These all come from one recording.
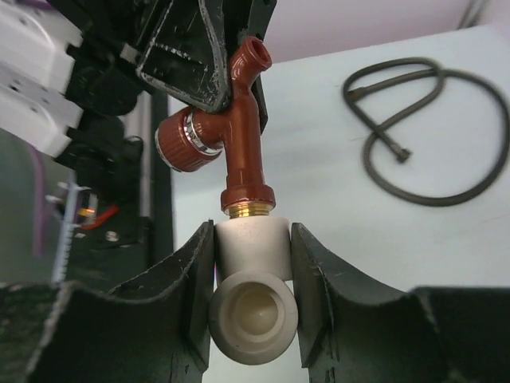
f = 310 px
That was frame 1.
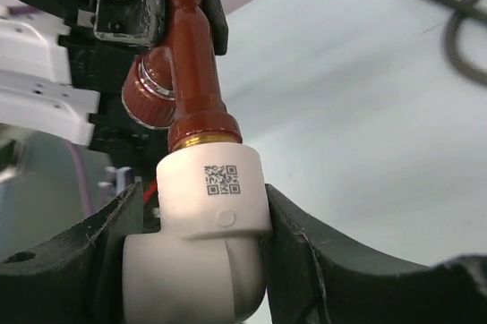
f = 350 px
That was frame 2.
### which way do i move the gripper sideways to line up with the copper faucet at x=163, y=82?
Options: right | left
left

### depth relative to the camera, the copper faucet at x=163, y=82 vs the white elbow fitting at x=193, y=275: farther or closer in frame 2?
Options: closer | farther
farther

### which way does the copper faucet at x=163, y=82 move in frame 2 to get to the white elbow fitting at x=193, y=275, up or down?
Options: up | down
down

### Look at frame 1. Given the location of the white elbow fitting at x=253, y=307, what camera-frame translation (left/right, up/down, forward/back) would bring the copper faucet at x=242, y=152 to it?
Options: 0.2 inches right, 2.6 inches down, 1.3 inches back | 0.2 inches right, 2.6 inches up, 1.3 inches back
0.2 inches right, 2.6 inches down, 1.3 inches back

